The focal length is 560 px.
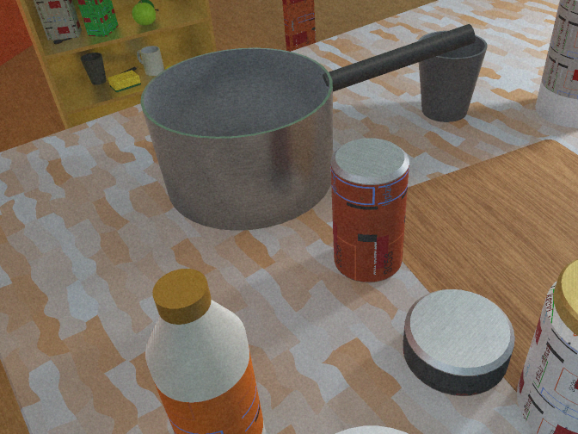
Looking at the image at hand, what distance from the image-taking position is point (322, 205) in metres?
0.616

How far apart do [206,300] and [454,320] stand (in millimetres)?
218

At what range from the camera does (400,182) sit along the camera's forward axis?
17.85 inches

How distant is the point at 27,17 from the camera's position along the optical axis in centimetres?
166.0

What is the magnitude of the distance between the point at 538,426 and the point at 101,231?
45.7cm

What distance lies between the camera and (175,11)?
6.455 ft

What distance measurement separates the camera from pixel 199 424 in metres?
0.348

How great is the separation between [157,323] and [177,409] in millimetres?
56

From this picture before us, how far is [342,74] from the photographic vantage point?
1.980 ft

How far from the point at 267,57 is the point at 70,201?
11.08 inches

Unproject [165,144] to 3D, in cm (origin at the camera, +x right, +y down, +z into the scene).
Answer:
(-12.0, -7.1, 55.5)

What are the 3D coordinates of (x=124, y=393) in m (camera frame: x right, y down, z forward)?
(-0.130, 0.139, 0.455)

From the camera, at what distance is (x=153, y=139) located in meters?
0.576

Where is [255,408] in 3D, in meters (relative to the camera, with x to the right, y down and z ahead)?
(-0.022, 0.128, 0.377)

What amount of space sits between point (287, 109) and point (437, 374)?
1.315 feet

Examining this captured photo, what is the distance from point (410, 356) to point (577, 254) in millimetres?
220

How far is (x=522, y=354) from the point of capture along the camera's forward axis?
0.448 metres

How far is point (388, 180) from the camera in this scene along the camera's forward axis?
44.5 centimetres
